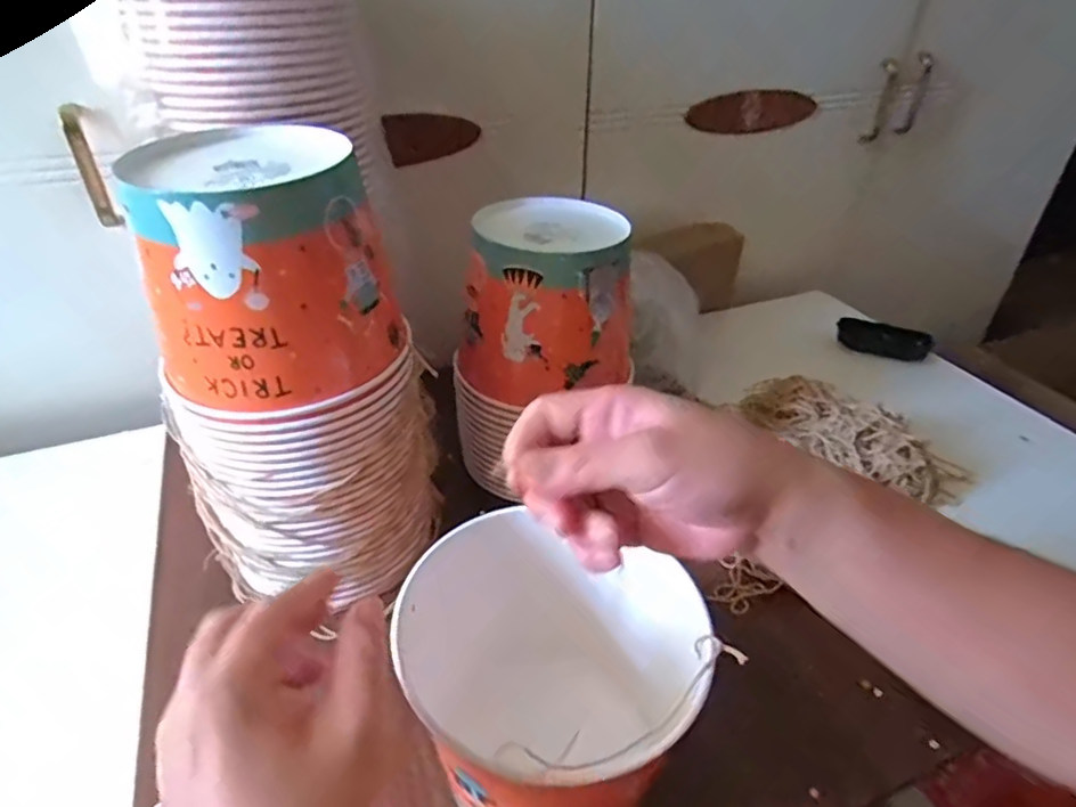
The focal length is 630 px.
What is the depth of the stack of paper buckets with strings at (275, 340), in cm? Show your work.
Edge pixels: (233, 127), (337, 614)
Physical size ≈ 34.2 cm
Apparent size = sqrt((337 - 233)^2 + (614 - 127)^2) = 498 px
Depth = focal length * physical size / apparent size = 630 * 34.2 / 498 = 43.3 cm
